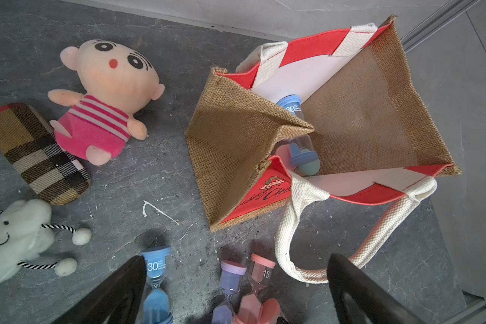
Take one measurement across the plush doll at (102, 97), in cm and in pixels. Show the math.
Actual span ~ 17.1 cm
Edges: (80, 158), (122, 44)
Span in the image = sqrt((122 - 80)**2 + (158 - 44)**2) = 121 px
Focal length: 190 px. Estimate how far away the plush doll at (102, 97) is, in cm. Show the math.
Distance from the camera = focal length * actual span / span in the image = 190 * 17.1 / 121 = 26.9 cm
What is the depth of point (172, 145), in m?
0.36
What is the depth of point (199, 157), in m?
0.35
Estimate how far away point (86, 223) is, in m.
0.29
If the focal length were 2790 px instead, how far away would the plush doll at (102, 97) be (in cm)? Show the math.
Distance from the camera = focal length * actual span / span in the image = 2790 * 17.1 / 121 = 394.3 cm
